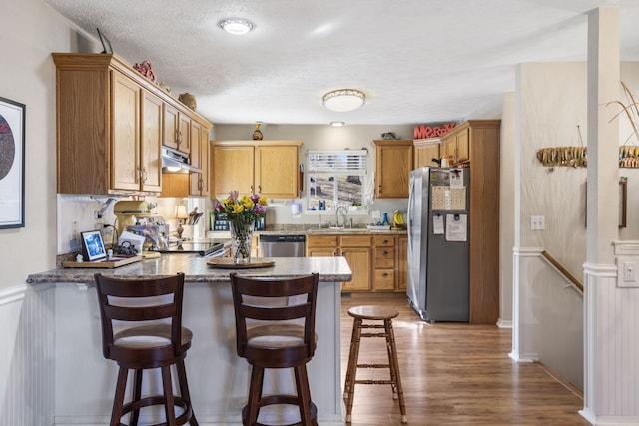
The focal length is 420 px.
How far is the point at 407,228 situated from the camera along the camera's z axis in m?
5.40

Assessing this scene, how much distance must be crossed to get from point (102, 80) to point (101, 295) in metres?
1.23

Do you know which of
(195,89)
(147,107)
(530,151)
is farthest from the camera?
(195,89)

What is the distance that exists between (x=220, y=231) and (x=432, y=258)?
2.95 meters

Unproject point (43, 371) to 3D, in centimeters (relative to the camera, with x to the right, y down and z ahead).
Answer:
(-151, 87, 229)

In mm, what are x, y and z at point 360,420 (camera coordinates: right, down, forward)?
(248, 1241, 2502)

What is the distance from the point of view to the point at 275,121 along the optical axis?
5.82 meters

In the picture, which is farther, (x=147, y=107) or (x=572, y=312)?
(x=572, y=312)

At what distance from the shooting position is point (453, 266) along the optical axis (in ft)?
14.8

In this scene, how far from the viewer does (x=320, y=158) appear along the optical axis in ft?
20.2

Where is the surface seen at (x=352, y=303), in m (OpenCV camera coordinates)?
(0.43, 1.17, 5.37)

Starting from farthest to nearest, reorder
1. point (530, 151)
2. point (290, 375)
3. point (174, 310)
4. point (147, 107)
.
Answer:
point (530, 151), point (147, 107), point (290, 375), point (174, 310)

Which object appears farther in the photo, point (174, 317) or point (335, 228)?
point (335, 228)

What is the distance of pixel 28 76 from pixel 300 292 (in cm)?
180

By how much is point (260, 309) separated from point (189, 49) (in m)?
2.12

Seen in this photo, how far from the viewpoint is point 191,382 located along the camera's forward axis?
2.43 meters

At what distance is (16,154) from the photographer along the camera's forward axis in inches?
81.8

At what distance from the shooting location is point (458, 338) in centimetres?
402

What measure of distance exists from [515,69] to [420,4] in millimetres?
1555

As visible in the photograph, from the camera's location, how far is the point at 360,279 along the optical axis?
18.3ft

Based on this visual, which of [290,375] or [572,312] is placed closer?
[290,375]

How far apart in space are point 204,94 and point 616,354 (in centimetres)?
405

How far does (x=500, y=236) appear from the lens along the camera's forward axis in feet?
14.5
